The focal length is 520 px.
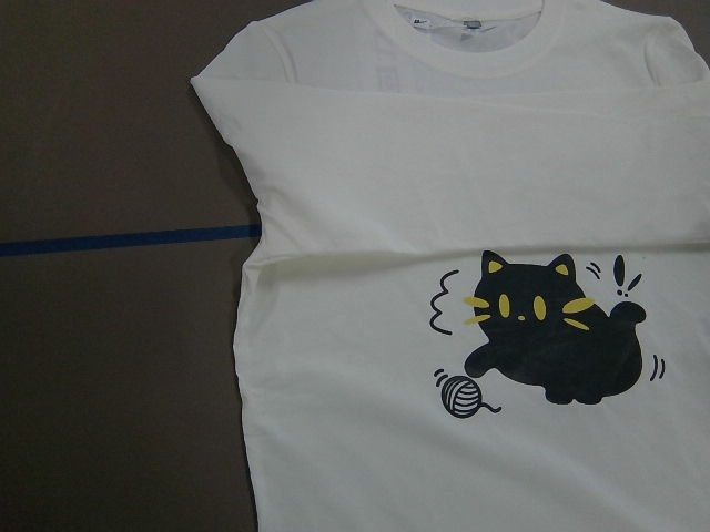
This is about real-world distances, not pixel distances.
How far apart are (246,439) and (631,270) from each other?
1.124ft

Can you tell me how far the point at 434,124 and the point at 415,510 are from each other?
0.31m

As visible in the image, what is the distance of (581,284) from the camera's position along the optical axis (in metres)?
0.43

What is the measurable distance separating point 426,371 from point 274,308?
12.3cm

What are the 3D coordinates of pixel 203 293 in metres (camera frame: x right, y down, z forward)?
(-0.111, 0.018, 0.376)

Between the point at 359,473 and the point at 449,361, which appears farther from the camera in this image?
the point at 449,361

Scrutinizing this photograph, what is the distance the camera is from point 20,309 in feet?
1.15

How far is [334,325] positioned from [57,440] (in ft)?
0.65

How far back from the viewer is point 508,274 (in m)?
0.42

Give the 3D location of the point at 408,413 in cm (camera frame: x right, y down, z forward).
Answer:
(3.9, 10.6, 37.6)

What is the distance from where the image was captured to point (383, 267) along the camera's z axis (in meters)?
0.40

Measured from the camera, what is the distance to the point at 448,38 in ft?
1.55

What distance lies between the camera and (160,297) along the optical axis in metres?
0.37

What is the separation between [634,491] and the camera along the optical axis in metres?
0.39

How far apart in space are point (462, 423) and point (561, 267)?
15.7cm

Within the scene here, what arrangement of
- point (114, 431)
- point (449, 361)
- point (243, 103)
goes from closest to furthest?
point (114, 431) → point (449, 361) → point (243, 103)

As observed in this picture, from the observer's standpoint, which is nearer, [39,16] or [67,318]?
[67,318]

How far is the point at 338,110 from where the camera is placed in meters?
0.43

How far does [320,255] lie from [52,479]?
230 millimetres

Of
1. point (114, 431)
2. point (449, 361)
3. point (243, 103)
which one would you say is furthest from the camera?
point (243, 103)

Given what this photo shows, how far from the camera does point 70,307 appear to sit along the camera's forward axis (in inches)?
14.08

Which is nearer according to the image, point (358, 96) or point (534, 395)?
point (534, 395)

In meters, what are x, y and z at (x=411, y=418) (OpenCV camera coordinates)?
(0.040, 0.109, 0.375)
